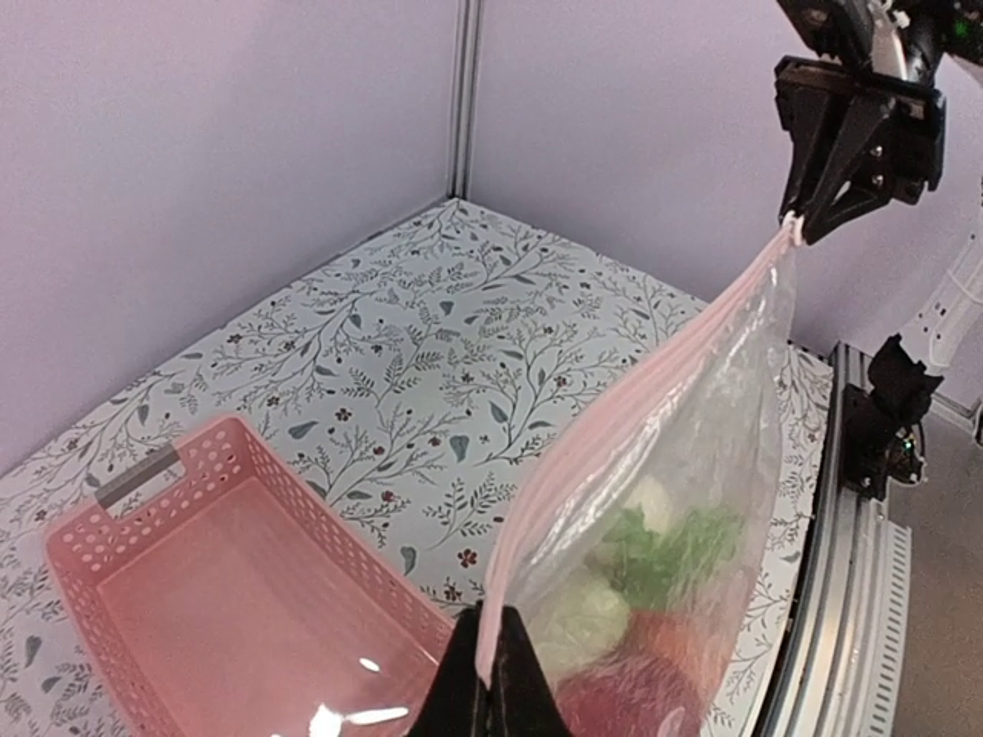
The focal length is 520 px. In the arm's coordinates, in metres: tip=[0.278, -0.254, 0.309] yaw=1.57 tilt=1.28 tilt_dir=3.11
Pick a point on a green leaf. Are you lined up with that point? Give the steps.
Green leaf: at (458, 444)
Spot straight below the gripper: below the image
Offset right in the image ≈ 0.000 m
Offset up in the image ≈ 0.289 m
Image right, in the arm's axes = (cos(yaw), sin(yaw)) = (cos(1.57), sin(1.57)) = (0.001, 1.000)
Image up, in the arm's axes = (-sin(yaw), cos(yaw)) = (-1.000, 0.001)
Move = offset right * image right + offset up * image up = 0.000 * (0.001, 1.000) + 0.289 * (-1.000, 0.001) = (-0.289, 0.000) m
New position = tip + move = (0.278, -0.254) + (-0.289, 0.000) = (-0.011, -0.254) m
Distance to move = sqrt((-0.289)^2 + 0.000^2) = 0.289 m
Lined up (within 0.02 m)? 0.289 >= 0.02, so no
